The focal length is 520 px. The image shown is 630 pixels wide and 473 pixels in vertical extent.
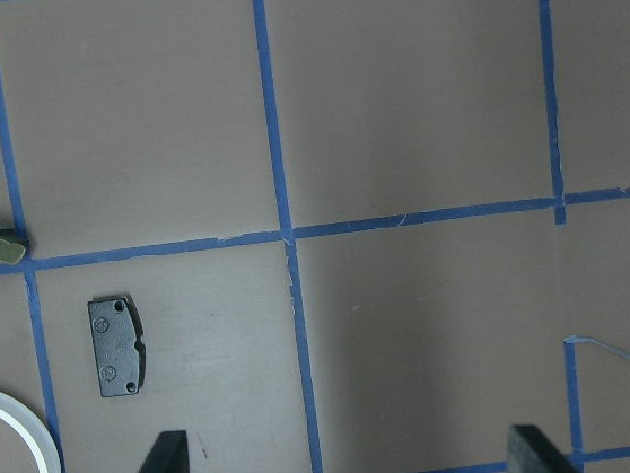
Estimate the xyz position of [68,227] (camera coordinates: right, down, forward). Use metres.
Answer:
(-0.223, -0.008, 0.468)

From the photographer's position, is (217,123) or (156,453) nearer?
(156,453)

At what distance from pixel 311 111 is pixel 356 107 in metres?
0.040

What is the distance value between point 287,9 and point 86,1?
17.5 cm

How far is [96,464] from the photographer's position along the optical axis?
481mm

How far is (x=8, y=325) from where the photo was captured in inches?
18.63

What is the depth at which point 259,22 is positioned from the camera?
458 millimetres

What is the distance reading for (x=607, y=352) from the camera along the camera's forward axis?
477mm

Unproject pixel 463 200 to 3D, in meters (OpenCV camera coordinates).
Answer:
(0.131, -0.032, 0.469)

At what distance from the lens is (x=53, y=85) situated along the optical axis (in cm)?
46.1

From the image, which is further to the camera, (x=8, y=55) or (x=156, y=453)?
(x=8, y=55)

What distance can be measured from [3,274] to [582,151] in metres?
0.529

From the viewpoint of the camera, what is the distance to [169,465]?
124mm

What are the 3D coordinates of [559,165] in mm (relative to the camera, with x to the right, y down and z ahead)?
(215, -62, 467)

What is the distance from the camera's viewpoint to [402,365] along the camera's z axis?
1.564 feet

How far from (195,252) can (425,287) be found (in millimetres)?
209

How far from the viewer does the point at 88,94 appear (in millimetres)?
461

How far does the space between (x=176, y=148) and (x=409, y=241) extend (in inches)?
8.77

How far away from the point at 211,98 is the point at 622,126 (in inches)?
14.20

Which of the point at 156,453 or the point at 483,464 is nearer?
the point at 156,453

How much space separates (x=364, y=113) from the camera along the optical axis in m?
0.464
